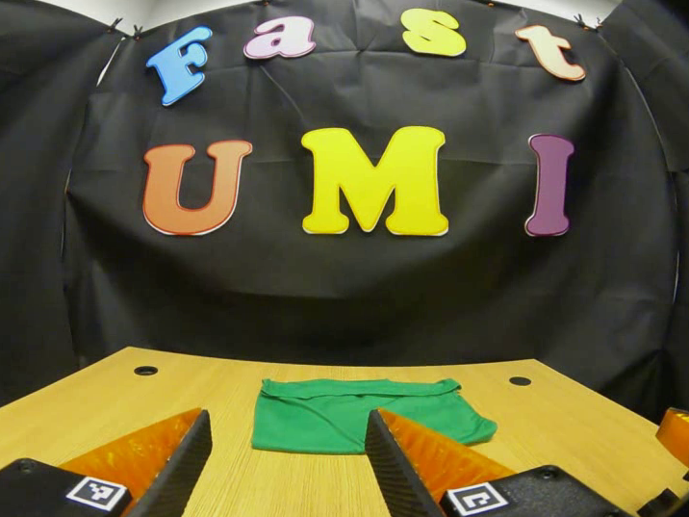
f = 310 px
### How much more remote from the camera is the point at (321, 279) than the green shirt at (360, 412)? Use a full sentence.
The depth of the point at (321, 279) minus the depth of the green shirt at (360, 412) comes out to 261 mm.

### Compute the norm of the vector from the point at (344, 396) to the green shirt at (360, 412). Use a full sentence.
As the crow flies, the point at (344, 396) to the green shirt at (360, 412) is 56 mm.

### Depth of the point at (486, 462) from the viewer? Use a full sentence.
The photo places the point at (486, 462) at a depth of 77 mm.

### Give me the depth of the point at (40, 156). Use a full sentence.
The point at (40, 156) lies at roughly 528 mm from the camera.

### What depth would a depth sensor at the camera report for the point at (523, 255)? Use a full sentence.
From the lens, the point at (523, 255) is about 702 mm away.

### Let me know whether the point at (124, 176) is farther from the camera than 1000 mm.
no

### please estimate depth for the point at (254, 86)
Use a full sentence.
The estimated depth of the point at (254, 86) from the camera is 710 mm.

